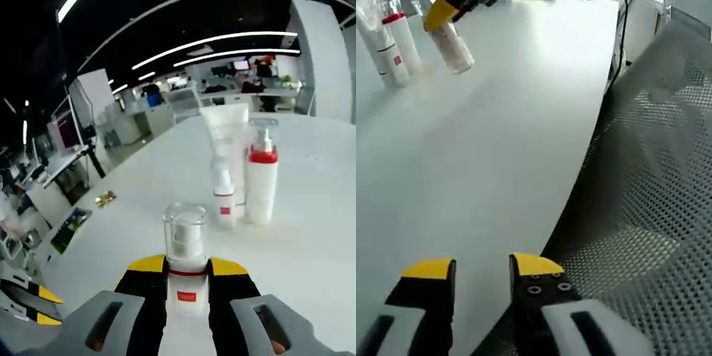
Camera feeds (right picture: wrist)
> What's the distance to the surface at 428,178 from the camera position (inches)?
I'd estimate 7.3 inches.
> Tell me if the tube at 368,20 is beyond 20 inches from the camera.
no
> What's the distance from my viewpoint to the surface at 439,228 (inches)?
It's about 6.2 inches away.
> Quick one: the surface at 650,252 or the pump bottle at 403,44, which is farther out from the camera?
The pump bottle at 403,44 is further.
> how far the capped bottle at 453,49 from the tube at 368,20
[inches]
Roughly 7.3 inches in a straight line.
> Any idea how far the surface at 365,125 is from the pump bottle at 403,44 (inches)?
Around 6.5 inches.
> Tell me if the surface at 442,163 is farther away than the surface at 544,319.
yes
> From this vantage point, how far off is the surface at 523,235 (inches)?
6.3 inches.
